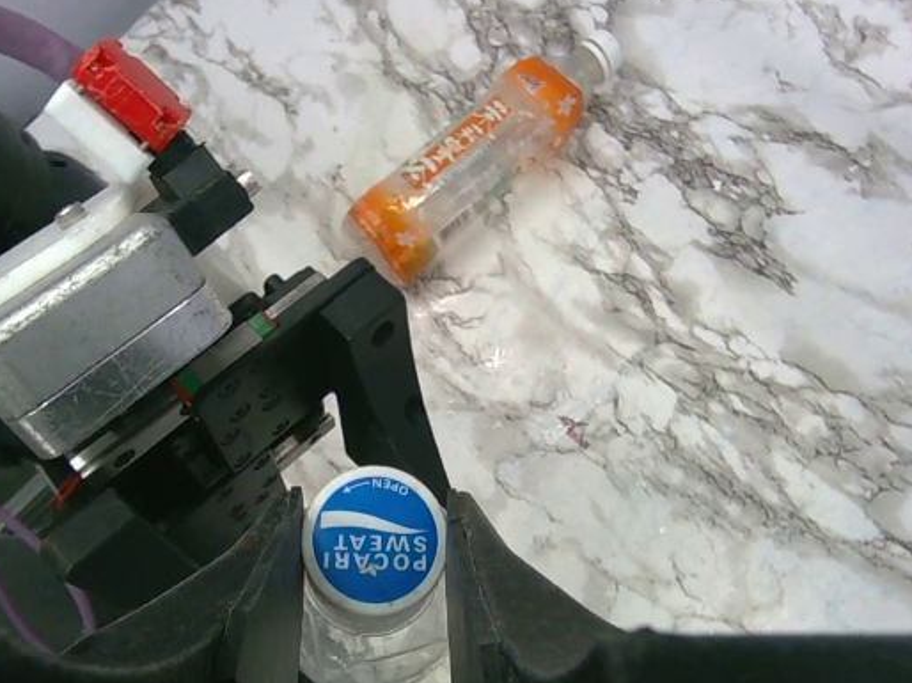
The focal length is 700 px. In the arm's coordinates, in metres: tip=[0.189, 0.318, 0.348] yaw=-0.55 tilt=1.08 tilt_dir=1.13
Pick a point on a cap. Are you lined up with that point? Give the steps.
Cap: pixel (375, 522)
Spot straight below the gripper: (382, 511)
Error right in the image ≈ 0.003 m
Error up in the image ≈ -0.003 m
Image right, in the arm's axes = (cos(yaw), sin(yaw)) = (cos(-0.55), sin(-0.55)) = (0.853, -0.523)
Image up, in the arm's axes = (-sin(yaw), cos(yaw)) = (0.523, 0.853)
Move = error right × image right + error up × image up = 0.003 × (0.853, -0.523) + (-0.003) × (0.523, 0.853) = (0.001, -0.004) m
Target = tip + move = (0.189, 0.318) + (0.001, -0.004) = (0.190, 0.314) m
Distance to move = √(0.001² + (-0.004)²) = 0.004 m
Lined up (within 0.02 m)? 0.004 < 0.02, so yes
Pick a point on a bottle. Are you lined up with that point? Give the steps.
Bottle: pixel (426, 203)
Spot straight below the gripper: (382, 511)
Error right in the image ≈ -0.039 m, after correcting for the viewing angle (in raw pixels, the point is right of the landing spot)
Error up in the image ≈ 0.222 m
Image right, in the arm's axes = (cos(yaw), sin(yaw)) = (cos(-0.55), sin(-0.55)) = (0.853, -0.523)
Image up, in the arm's axes = (-sin(yaw), cos(yaw)) = (0.523, 0.853)
Move = error right × image right + error up × image up = -0.039 × (0.853, -0.523) + 0.222 × (0.523, 0.853) = (0.083, 0.210) m
Target = tip + move = (0.189, 0.318) + (0.083, 0.210) = (0.272, 0.528) m
Distance to move = √(0.083² + 0.210²) = 0.226 m
Lined up (within 0.02 m)? 0.226 ≥ 0.02, so no
